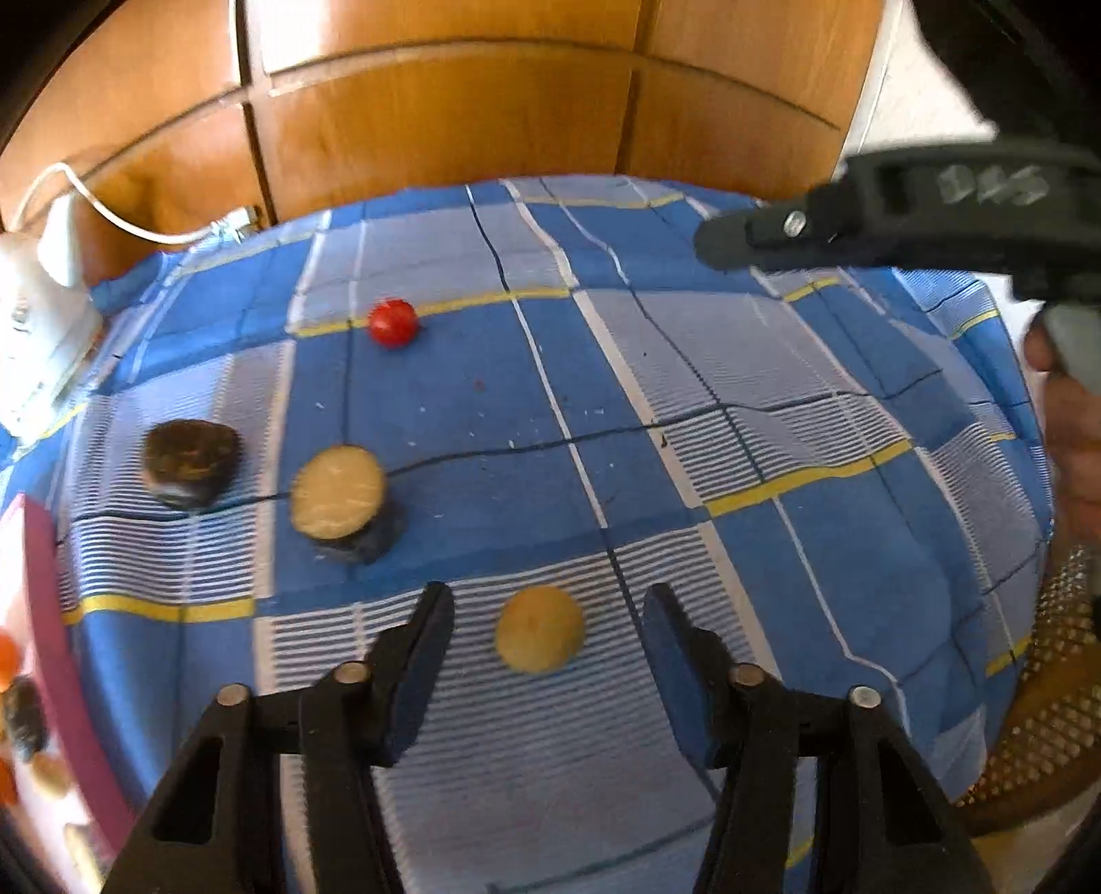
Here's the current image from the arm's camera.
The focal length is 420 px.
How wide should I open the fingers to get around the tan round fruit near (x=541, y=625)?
26 millimetres.

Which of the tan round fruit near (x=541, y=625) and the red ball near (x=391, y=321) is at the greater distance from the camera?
The red ball.

